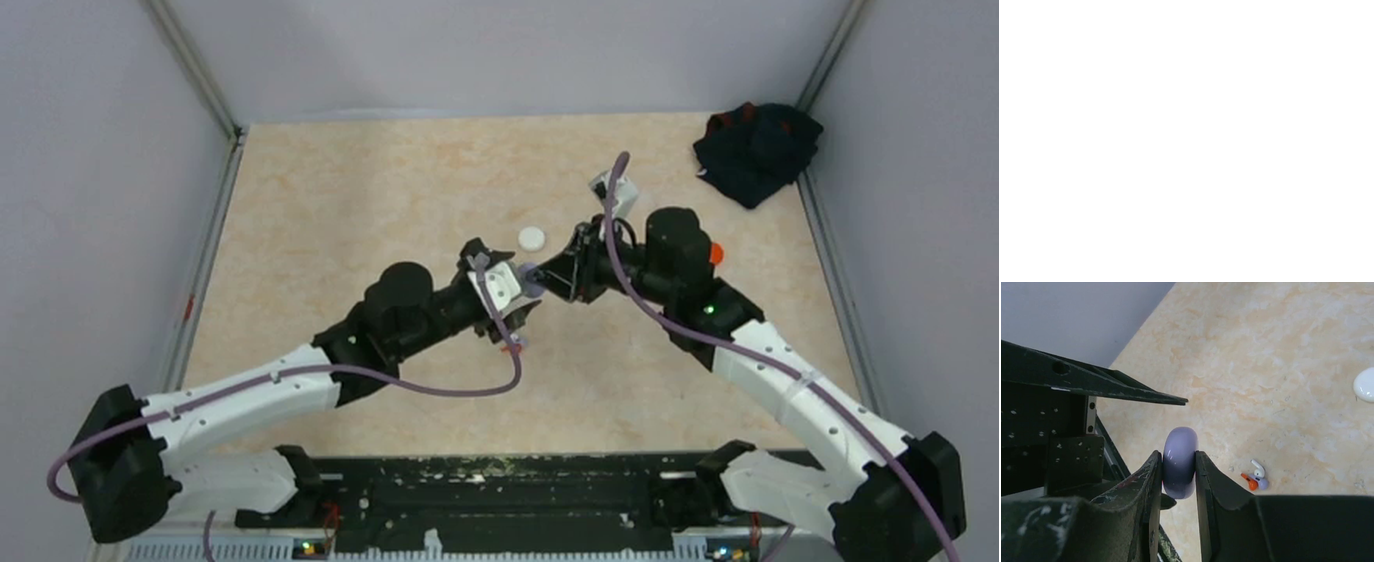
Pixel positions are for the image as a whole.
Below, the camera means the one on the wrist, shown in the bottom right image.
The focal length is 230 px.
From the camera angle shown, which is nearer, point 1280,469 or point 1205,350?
point 1280,469

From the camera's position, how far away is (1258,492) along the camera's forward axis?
13.45 inches

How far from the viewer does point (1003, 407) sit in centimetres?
13.2

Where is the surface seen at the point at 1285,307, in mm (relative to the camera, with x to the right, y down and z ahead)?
(187, -222, 431)

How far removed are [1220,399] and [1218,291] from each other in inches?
11.72

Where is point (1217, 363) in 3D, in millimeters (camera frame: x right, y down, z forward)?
(62, -125, 473)

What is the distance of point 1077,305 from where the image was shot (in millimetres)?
623

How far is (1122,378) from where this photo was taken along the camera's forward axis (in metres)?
0.190

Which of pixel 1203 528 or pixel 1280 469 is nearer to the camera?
pixel 1203 528

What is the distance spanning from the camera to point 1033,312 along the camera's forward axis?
1.897 ft

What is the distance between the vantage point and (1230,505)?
6.3cm

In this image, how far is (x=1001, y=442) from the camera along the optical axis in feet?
0.438

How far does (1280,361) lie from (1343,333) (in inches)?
3.95

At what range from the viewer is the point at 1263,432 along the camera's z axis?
37.1cm

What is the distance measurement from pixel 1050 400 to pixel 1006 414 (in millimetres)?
29

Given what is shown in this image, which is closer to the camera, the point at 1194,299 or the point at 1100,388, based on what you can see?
the point at 1100,388

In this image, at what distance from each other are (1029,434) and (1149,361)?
484 mm
